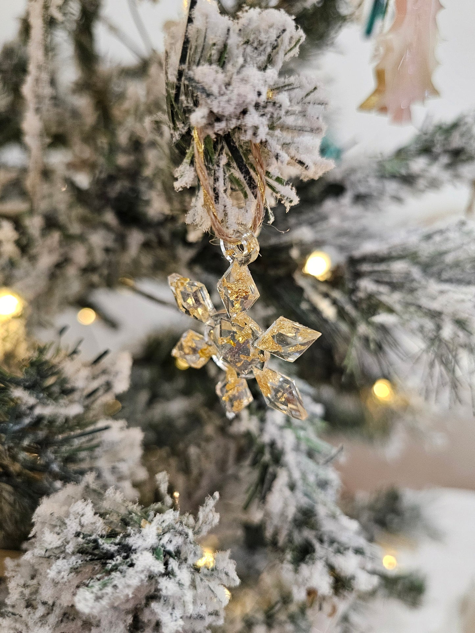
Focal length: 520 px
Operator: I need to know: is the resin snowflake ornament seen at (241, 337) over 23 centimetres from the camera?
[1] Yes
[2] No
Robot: [2]
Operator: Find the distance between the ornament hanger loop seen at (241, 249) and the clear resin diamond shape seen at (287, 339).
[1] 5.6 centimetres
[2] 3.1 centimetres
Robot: [2]
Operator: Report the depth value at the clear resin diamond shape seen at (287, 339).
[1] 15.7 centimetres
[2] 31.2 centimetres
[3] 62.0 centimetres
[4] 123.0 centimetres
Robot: [1]
